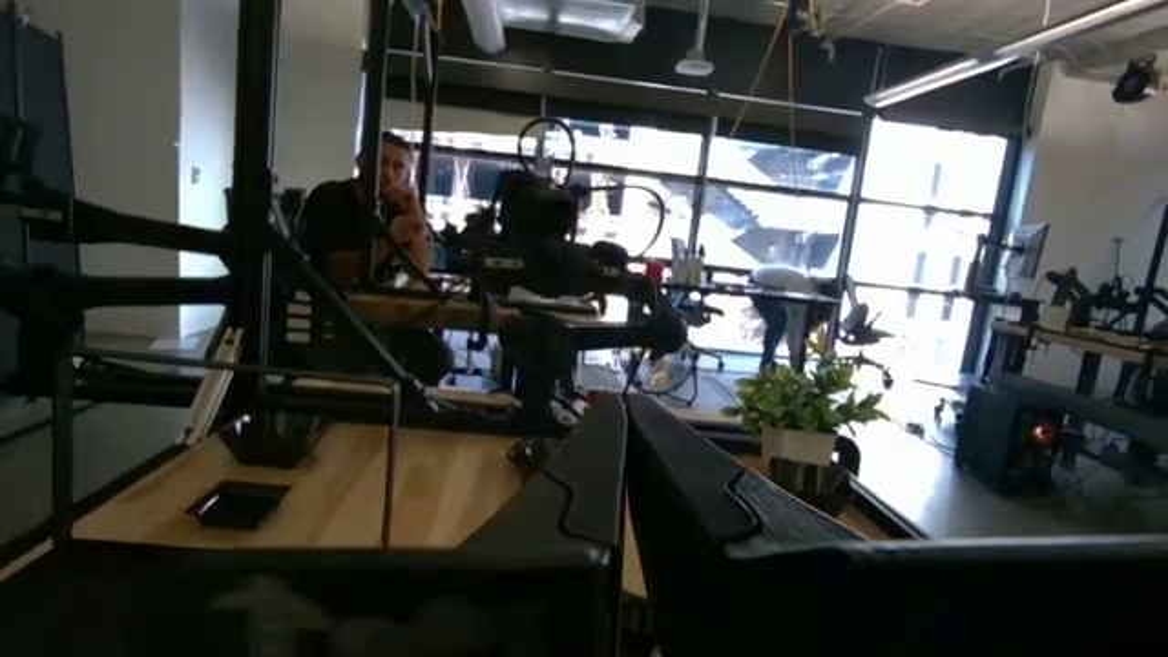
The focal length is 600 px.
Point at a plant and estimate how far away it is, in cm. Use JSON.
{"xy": [789, 400], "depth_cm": 70.2}
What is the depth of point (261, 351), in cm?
73.1
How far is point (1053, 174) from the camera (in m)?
4.162
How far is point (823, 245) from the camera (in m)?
4.579
